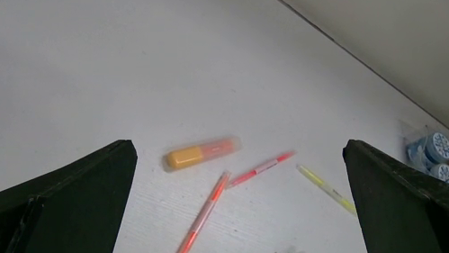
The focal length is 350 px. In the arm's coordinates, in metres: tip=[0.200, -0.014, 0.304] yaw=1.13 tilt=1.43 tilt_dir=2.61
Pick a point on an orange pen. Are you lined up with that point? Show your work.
Orange pen: pixel (200, 221)
Where the gripper would land if it went straight down: (92, 241)
Error right in the picture ≈ 0.125 m
Error up in the picture ≈ 0.037 m
Picture right, in the arm's axes = (cos(yaw), sin(yaw)) = (cos(1.13), sin(1.13)) = (0.427, 0.904)
Picture up, in the arm's axes = (-sin(yaw), cos(yaw)) = (-0.904, 0.427)
Move = error right × picture right + error up × picture up = 0.125 × (0.427, 0.904) + 0.037 × (-0.904, 0.427) = (0.020, 0.129) m
Goal = tip + move = (0.200, -0.014) + (0.020, 0.129) = (0.220, 0.115) m
Length of the move = √(0.020² + 0.129²) = 0.131 m
Lined up (within 0.02 m)? 0.131 ≥ 0.02, so no
